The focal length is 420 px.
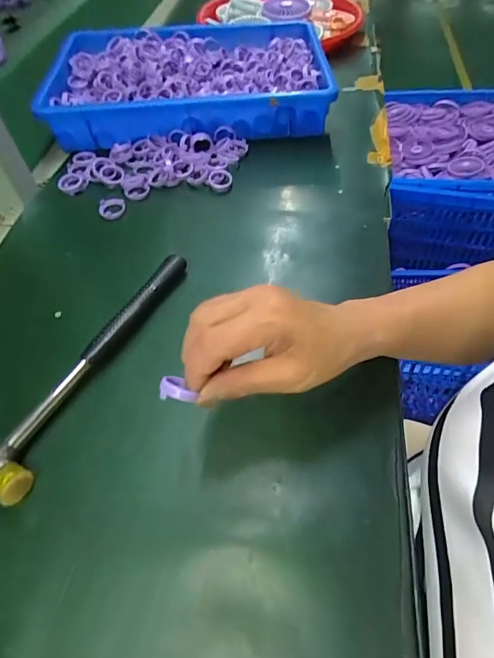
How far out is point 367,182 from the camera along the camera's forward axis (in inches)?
19.43

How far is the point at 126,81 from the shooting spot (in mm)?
573

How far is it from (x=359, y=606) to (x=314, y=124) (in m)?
0.51

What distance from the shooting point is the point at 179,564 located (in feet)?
0.89

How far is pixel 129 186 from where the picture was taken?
1.611 ft

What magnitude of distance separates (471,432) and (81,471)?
0.865 feet

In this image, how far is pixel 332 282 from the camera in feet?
1.34

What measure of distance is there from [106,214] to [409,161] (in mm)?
962

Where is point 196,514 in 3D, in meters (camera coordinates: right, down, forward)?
(-0.034, 0.124, 0.287)

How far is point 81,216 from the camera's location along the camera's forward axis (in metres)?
0.51

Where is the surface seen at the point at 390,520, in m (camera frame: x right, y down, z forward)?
(0.097, 0.129, 0.282)

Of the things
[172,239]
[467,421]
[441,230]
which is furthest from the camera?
[441,230]

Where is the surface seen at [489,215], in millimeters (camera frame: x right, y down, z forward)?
(606, -284, 1028)

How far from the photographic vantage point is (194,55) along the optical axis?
59.0 cm

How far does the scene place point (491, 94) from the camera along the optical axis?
126.5 centimetres

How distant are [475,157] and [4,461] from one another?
49.85 inches

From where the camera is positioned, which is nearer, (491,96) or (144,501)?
(144,501)

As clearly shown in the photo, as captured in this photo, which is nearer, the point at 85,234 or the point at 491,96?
the point at 85,234

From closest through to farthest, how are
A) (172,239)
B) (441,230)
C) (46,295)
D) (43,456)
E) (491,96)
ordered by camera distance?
(43,456), (172,239), (46,295), (441,230), (491,96)

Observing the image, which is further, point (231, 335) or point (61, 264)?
point (61, 264)

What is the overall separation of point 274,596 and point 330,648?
0.137 feet

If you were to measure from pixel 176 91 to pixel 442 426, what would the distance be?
52.3cm

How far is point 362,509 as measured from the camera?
0.941 feet
